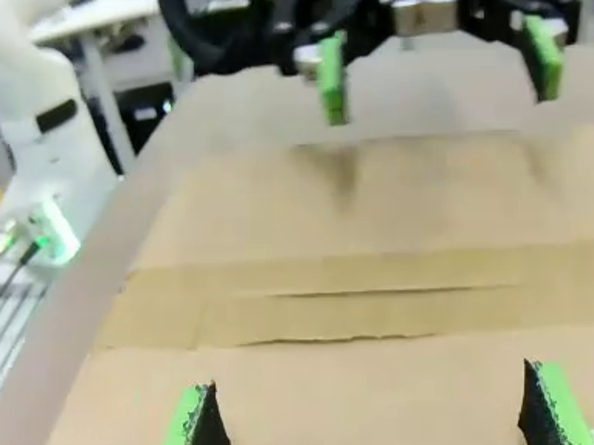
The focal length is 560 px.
(1) Not the pixel distance, the real one: how far is the point at [456, 256] from the point at [96, 430]?
Solution: Around 14.5 cm.
(2) How far back from the lens is the point at [180, 363]?
Solution: Around 18.8 cm.
(3) Let me check the distance from the point at [182, 301] to the point at [554, 196].
Solution: Around 16.4 cm.
